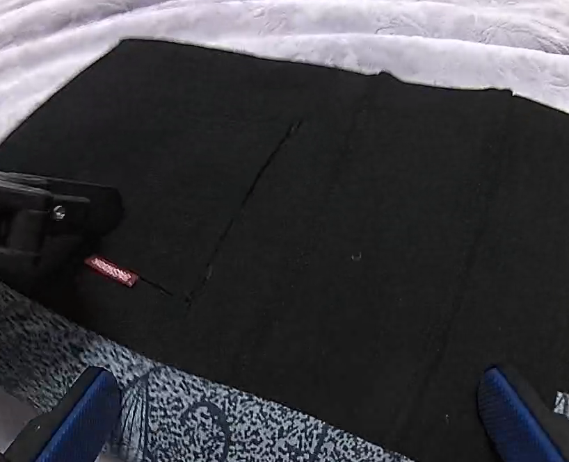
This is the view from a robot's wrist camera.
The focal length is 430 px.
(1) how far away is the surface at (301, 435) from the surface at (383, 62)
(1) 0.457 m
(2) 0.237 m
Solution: 2
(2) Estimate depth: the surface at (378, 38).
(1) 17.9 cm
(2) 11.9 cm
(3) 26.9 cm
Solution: 3
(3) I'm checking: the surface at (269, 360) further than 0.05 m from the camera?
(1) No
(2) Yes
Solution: 2
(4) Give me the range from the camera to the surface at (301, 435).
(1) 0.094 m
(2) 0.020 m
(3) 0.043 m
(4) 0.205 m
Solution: 1
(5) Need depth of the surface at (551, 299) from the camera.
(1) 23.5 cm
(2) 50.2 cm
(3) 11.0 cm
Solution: 3
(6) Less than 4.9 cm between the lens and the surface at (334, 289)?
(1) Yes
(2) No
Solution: 2
